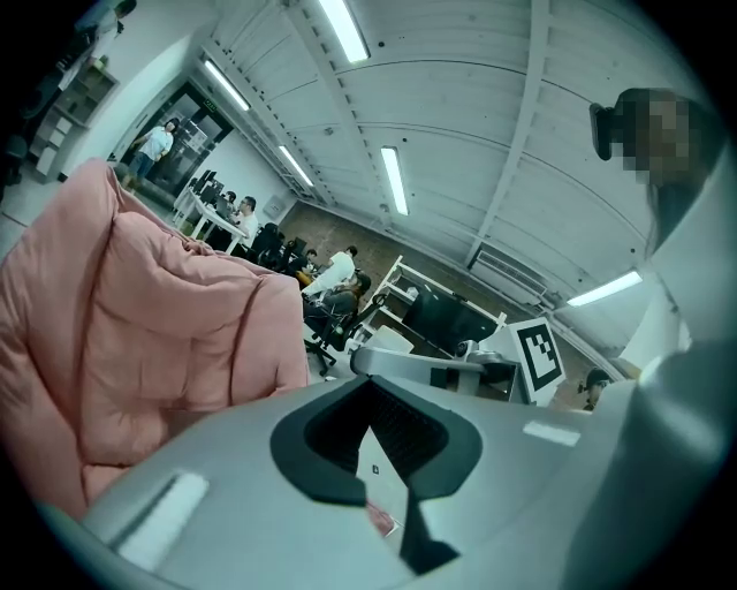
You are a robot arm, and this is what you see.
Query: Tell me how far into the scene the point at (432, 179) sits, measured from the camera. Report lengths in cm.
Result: About 223 cm.
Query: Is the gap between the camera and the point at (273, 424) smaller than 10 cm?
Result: Yes
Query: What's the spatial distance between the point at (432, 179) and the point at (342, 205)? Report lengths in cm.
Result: About 318 cm apart.
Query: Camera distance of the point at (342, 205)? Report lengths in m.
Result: 4.78 m.
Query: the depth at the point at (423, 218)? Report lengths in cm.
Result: Depth: 327 cm.
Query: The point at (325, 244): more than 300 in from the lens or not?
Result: No
